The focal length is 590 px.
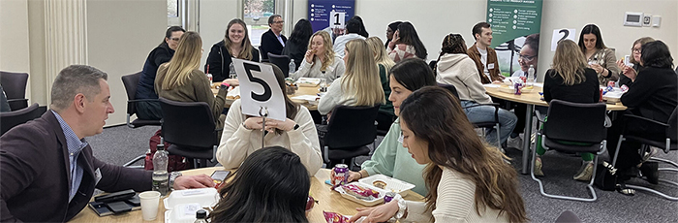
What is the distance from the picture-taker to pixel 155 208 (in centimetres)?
215

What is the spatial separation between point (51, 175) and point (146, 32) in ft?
17.1

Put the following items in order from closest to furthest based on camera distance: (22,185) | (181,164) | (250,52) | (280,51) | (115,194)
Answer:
(22,185) < (115,194) < (181,164) < (250,52) < (280,51)

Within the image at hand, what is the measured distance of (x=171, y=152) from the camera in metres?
4.16

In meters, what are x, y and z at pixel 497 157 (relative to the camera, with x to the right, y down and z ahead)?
(0.56, 0.16, 2.07)

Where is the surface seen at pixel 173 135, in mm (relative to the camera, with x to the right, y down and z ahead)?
(-1161, 167, 4113)

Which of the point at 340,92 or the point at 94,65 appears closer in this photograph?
the point at 340,92

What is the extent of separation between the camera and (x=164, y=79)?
4.46m

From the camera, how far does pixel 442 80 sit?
5.41 metres

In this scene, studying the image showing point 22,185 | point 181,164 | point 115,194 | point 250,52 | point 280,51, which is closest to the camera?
point 22,185

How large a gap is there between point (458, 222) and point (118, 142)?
5.07 m

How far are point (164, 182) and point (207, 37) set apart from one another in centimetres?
667

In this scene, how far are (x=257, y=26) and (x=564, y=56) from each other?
5969 millimetres

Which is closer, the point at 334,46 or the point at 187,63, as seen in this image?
the point at 187,63

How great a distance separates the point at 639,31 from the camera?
23.7 feet

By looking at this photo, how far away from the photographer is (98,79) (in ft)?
7.29

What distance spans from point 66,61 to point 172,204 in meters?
4.60

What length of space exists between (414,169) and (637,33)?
5.71m

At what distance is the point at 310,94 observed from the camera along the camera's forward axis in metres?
5.23

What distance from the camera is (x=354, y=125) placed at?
166 inches

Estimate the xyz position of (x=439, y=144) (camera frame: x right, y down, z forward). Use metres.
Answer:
(0.34, 0.11, 1.98)

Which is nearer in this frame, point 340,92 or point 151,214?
point 151,214

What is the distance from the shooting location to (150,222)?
213 cm
